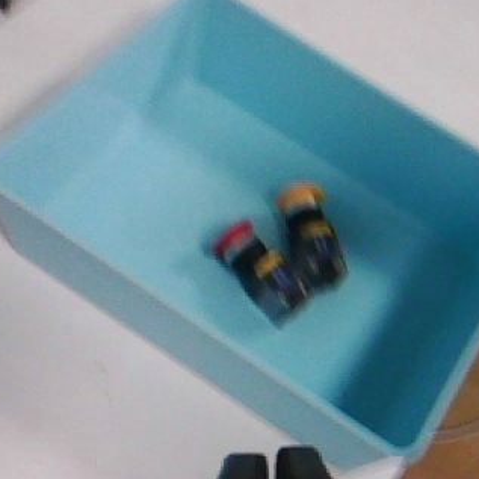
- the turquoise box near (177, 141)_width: 30.7 centimeters
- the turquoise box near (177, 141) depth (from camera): 59.4 centimeters
